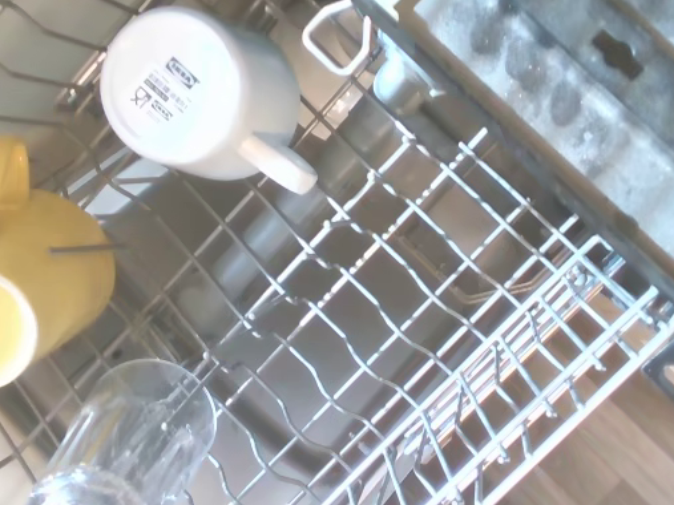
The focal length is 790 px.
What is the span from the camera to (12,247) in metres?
0.471

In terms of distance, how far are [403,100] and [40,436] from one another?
346 millimetres

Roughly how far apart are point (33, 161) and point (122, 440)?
212 mm

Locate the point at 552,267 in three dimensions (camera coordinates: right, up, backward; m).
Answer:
(0.127, -0.009, -0.466)

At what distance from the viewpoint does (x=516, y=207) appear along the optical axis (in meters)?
0.493

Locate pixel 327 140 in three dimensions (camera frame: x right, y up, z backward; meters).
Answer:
(-0.006, 0.073, -0.515)

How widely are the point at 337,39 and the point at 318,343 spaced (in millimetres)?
199

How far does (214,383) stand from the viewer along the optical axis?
1.805 ft

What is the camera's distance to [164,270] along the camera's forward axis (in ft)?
1.815

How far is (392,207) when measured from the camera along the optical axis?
1.682 ft

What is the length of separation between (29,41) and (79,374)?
0.227 m

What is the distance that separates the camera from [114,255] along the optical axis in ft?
1.832

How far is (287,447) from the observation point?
540mm

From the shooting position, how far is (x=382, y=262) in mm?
523

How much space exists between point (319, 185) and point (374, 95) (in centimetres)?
6.9

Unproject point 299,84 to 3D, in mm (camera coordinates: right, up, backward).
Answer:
(-24, 109, -513)

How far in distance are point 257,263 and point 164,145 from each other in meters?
0.116

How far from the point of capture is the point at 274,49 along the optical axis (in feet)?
1.580
